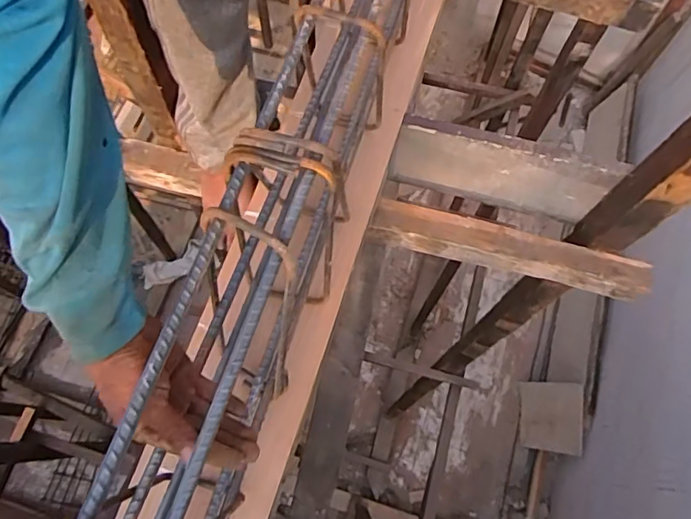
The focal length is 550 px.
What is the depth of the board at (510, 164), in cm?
80.7
